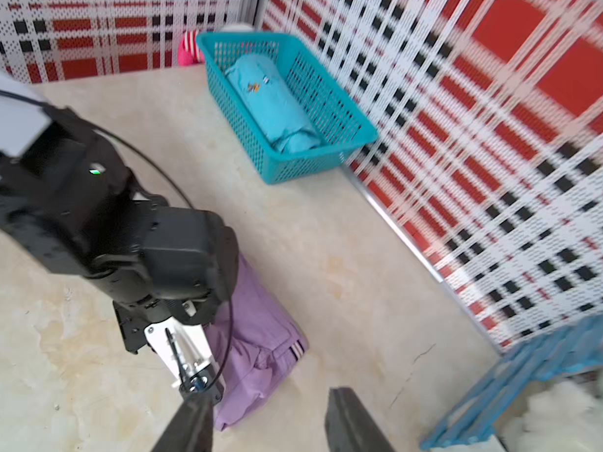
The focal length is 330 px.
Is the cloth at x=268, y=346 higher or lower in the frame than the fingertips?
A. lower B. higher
B
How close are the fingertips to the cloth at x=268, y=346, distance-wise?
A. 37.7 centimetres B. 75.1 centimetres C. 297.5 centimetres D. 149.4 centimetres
A
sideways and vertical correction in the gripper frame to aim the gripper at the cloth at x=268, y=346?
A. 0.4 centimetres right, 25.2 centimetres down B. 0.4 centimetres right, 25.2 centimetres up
A
